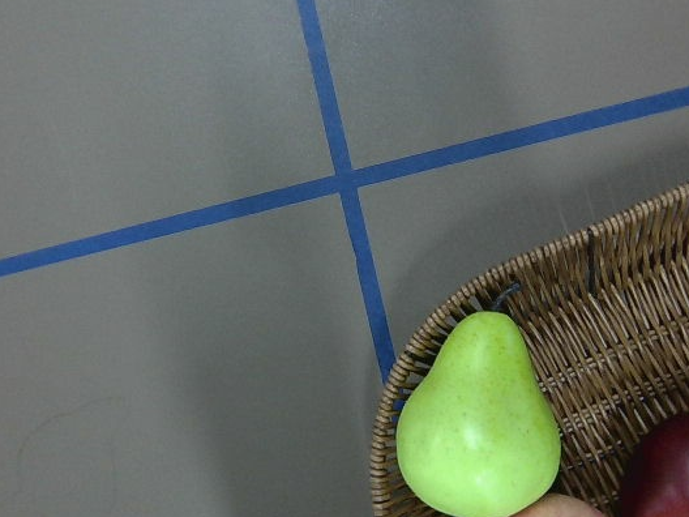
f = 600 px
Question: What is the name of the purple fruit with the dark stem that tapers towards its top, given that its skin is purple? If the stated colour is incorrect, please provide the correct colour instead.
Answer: Green

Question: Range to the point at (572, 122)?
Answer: About 34.0 centimetres from the camera.

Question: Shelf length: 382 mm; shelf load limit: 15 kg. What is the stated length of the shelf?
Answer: 382 mm

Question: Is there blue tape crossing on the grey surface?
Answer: Yes, there is.

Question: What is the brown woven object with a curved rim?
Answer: Basket

